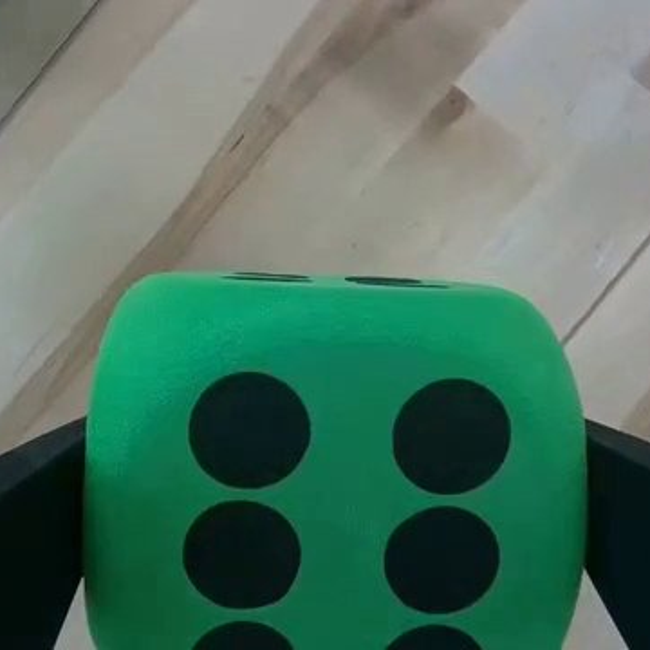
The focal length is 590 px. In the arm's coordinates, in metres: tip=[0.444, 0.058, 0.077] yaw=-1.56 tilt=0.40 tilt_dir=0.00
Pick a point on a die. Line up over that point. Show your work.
Die: pixel (334, 466)
Spot straight below the gripper: (331, 432)
Offset right in the image ≈ -0.002 m
Offset up in the image ≈ -0.001 m
Image right, in the arm's axes = (cos(yaw), sin(yaw)) = (cos(-1.56), sin(-1.56)) = (0.011, -1.000)
Image up, in the arm's axes = (-sin(yaw), cos(yaw)) = (1.000, 0.011)
Move = offset right × image right + offset up × image up = -0.002 × (0.011, -1.000) + (-0.001) × (1.000, 0.011) = (-0.001, 0.002) m
Goal = tip + move = (0.444, 0.058) + (-0.001, 0.002) = (0.443, 0.060) m
Distance to move = √((-0.001)² + 0.002²) = 0.002 m
Already lined up (within 0.02 m)? 0.002 < 0.02, so yes
